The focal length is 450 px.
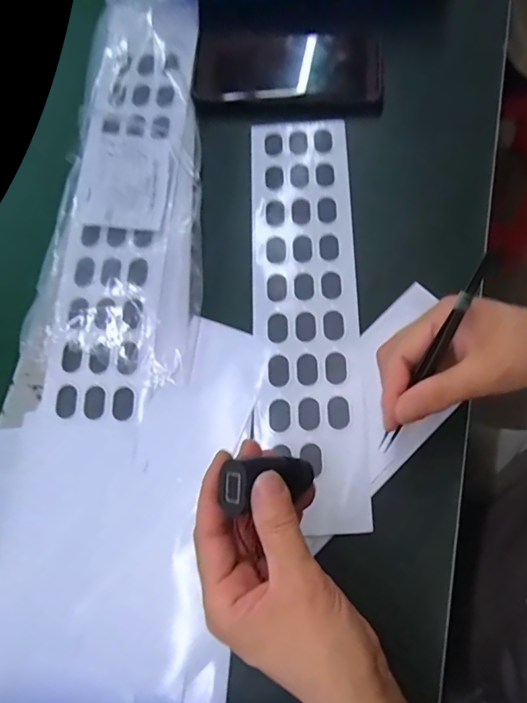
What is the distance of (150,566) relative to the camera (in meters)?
0.298

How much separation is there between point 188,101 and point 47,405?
272mm

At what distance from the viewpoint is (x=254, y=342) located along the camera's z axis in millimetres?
350

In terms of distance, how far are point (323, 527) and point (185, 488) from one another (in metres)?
0.104

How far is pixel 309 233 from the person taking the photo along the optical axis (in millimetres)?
385

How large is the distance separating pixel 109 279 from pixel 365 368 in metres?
0.207

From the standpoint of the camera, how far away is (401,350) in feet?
0.900

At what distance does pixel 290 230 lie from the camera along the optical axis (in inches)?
15.21

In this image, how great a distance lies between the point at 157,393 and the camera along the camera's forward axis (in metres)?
0.337

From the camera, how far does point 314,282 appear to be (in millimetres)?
366

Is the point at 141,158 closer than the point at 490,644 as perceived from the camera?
No

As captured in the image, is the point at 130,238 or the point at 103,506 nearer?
the point at 103,506

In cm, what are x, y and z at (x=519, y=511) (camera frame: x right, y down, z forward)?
(22.2, 13.9, 35.4)

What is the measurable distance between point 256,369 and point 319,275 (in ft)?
0.301

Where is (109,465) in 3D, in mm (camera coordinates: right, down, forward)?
(-111, 85, 323)

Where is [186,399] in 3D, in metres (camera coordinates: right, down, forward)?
(-0.056, 0.039, 0.336)

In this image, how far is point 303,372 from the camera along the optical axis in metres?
0.335

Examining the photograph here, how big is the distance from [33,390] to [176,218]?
173 mm

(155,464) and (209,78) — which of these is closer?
(155,464)

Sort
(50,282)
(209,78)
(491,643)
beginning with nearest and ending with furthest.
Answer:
(491,643), (50,282), (209,78)

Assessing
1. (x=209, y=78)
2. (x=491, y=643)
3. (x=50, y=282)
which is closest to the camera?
(x=491, y=643)

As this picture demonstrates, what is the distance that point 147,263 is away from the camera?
0.372 metres

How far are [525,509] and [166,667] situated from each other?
0.308m
